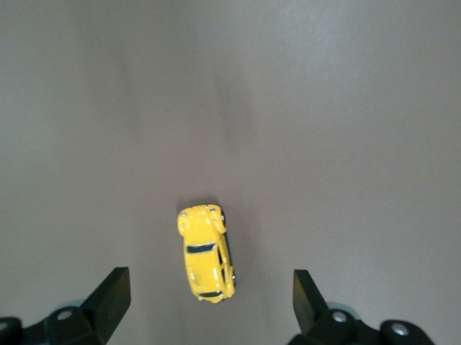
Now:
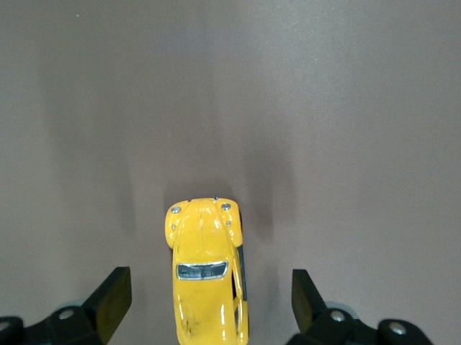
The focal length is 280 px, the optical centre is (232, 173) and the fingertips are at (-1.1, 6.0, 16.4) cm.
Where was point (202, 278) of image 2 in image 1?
[200, 252]
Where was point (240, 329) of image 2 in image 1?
[227, 282]
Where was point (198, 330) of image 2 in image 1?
[201, 282]
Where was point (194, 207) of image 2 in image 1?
[194, 211]
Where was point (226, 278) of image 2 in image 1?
[214, 251]
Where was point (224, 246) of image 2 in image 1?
[212, 233]
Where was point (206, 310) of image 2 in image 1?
[204, 270]
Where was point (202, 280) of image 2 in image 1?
[200, 253]
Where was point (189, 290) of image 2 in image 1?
[194, 260]
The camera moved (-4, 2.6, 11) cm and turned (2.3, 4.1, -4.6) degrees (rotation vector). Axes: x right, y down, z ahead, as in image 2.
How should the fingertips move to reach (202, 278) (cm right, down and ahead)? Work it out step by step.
Same point in image 1: (200, 252)
Lens distortion: small
Corrected for the turn = (200, 252) rotated by (-2.3, -4.1, 4.6) degrees = (172, 262)
Parallax in x = 172 - 202 = -30 px
Pixels from centre = 172 - 232 = -60 px
Depth = (focal length * move right - pixels from centre * move ahead) / parallax = (280 * (-4) - (-60) * 11) / (-30) = (-1120 - (-660)) / (-30) = -460 / (-30) = 15.3 cm
Right of the camera = (x - centre x) * depth / focal length = (202 - 232) * 15.3 / 280 = -1.6 cm
Down from the camera = (y - centre y) * depth / focal length = (278 - 173) * 15.3 / 280 = 5.7 cm
Offset = (right, down, depth) - fingertips = (-1.6, 5.7, 15.3) - (-1.1, 6.0, 16.4) = (-0.5, -0.3, -1.1) cm
Is that point where the fingertips would close? yes
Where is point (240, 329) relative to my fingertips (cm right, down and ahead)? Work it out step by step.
Same point in image 1: (227, 282)
Lens distortion: small
Corrected for the turn = (227, 282) rotated by (-2.3, -4.1, 4.6) degrees = (197, 294)
Parallax in x = 197 - 240 = -43 px
Pixels from centre = 197 - 232 = -35 px
Depth = (focal length * move right - pixels from centre * move ahead) / parallax = (280 * (-4) - (-35) * 11) / (-43) = (-1120 - (-385)) / (-43) = -735 / (-43) = 17.1 cm
Right of the camera ≈ 0.5 cm
Down from the camera ≈ 9.7 cm
Offset = (right, down, depth) - fingertips = (0.5, 9.7, 17.1) - (-1.1, 6.0, 16.4) = (1.6, 3.7, 0.7) cm
Is that point where the fingertips would close? no
